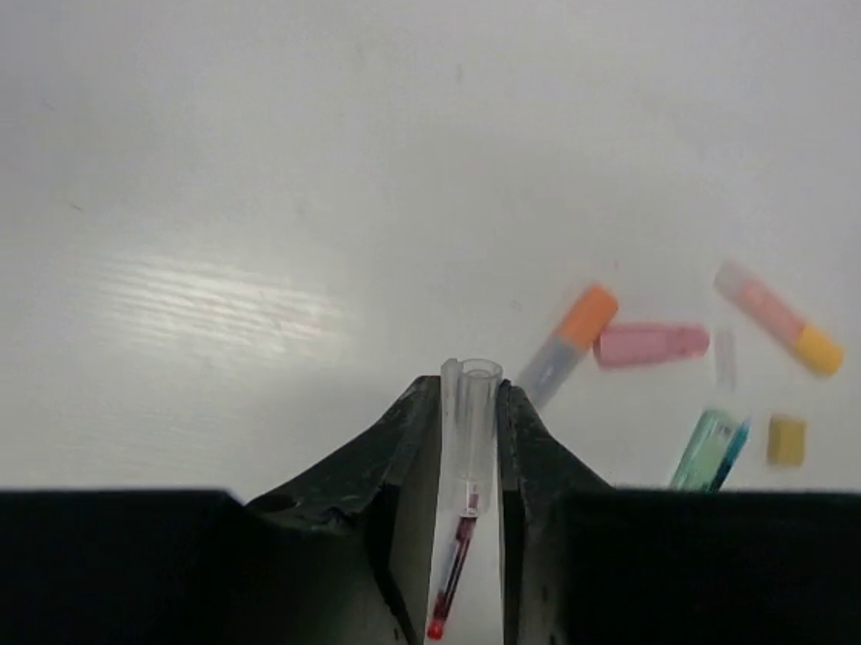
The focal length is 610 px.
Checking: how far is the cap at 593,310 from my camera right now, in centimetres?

38.5 centimetres.

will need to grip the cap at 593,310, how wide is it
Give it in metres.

0.023 metres.

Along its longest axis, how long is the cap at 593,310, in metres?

0.043 metres.

